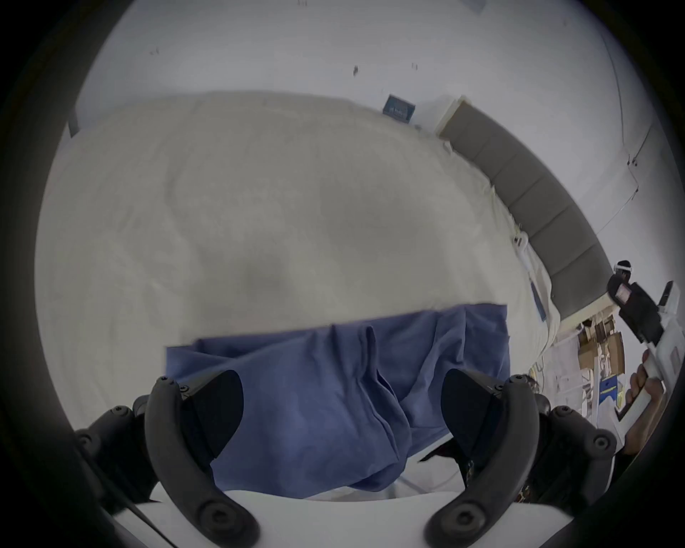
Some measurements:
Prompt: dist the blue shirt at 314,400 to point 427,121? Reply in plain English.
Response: Measured in 3D, the distance from the blue shirt at 314,400 to point 427,121 is 1386 mm.

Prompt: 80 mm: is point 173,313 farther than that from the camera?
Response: Yes.

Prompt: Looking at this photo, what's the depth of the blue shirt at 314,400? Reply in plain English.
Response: The estimated depth of the blue shirt at 314,400 from the camera is 168 mm.

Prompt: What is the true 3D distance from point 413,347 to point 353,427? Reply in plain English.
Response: The vector from point 413,347 to point 353,427 has a length of 120 mm.

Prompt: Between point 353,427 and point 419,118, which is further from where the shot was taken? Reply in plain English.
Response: As for point 419,118 and point 353,427, the farther away is point 419,118.

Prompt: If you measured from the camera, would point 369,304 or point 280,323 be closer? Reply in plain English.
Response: Between point 369,304 and point 280,323, the one more in the foreground is point 280,323.

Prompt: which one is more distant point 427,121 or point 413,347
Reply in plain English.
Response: In this photo, of point 427,121 and point 413,347, the more distant one is point 427,121.

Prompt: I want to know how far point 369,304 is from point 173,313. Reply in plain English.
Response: The real-world distance between point 369,304 and point 173,313 is approximately 230 mm.

